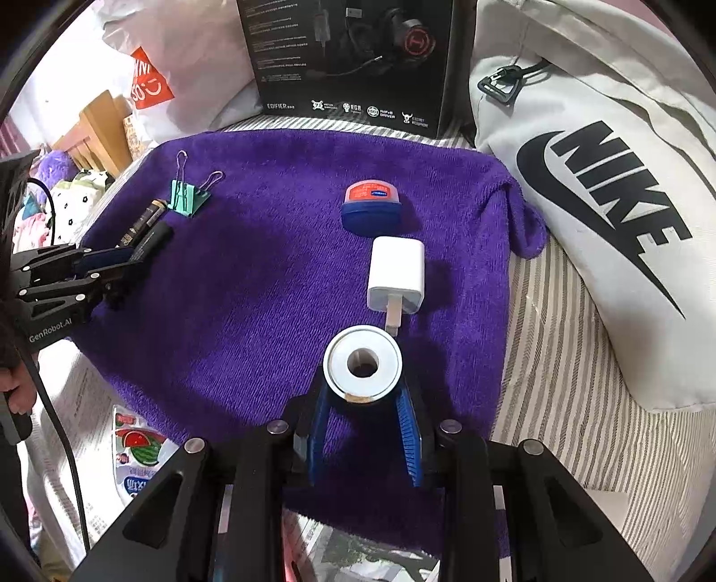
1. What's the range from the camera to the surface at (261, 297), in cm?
Close to 15 cm.
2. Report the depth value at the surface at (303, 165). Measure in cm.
That's 19 cm.
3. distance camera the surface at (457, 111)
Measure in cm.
About 22 cm.
